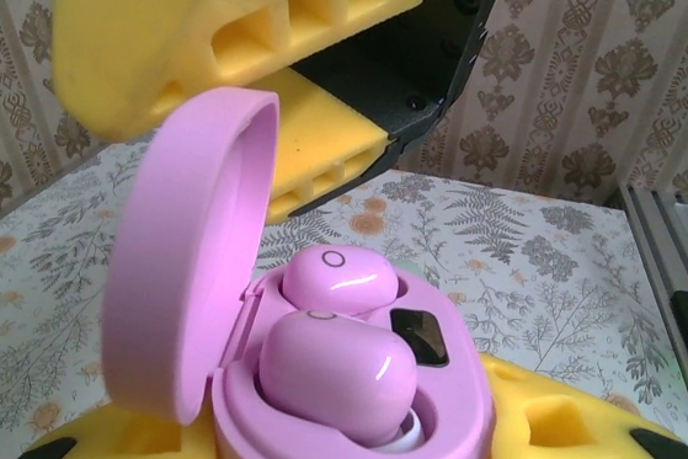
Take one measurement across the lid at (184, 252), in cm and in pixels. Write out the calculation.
Real span ≈ 4.0 cm
Opposite edges: (140, 412), (230, 89)
Apparent span = √((230 - 140)² + (412 - 89)²) = 335 px
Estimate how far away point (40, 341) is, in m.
0.405
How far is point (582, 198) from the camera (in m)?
0.677
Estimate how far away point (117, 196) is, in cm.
58.7
